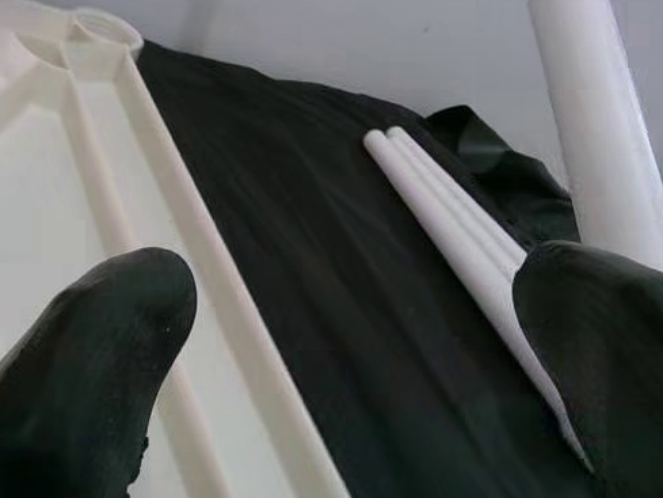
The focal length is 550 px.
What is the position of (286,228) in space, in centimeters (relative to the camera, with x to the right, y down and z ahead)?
(-3.3, -1.5, 41.4)

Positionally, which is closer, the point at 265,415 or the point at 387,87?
the point at 265,415

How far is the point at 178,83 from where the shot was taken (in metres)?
0.500

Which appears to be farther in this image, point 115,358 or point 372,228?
point 372,228

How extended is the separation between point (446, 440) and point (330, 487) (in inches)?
4.53

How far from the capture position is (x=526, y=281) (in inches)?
3.83

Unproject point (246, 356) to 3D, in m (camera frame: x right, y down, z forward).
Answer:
(-0.042, 0.054, 0.273)

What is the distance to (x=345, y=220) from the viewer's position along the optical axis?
1.544 ft

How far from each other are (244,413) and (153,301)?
18.0 centimetres

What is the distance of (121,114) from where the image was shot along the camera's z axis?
37.6cm

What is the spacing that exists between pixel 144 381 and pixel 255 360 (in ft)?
0.655

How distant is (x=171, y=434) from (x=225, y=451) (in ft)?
0.080

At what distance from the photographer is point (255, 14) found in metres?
0.595

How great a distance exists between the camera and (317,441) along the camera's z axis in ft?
0.824

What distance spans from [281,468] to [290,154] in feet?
1.087

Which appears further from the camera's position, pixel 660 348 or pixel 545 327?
pixel 545 327

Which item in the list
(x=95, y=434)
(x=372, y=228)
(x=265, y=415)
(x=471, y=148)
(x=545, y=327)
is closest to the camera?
(x=95, y=434)

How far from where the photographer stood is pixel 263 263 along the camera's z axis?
364 mm

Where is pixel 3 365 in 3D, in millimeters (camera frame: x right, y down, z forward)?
(-39, 14, 63)

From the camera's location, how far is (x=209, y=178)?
16.01 inches

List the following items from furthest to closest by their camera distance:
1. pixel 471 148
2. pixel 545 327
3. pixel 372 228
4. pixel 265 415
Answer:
1. pixel 471 148
2. pixel 372 228
3. pixel 265 415
4. pixel 545 327

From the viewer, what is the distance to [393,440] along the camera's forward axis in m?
0.305

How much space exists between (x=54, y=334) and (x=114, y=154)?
30.8cm
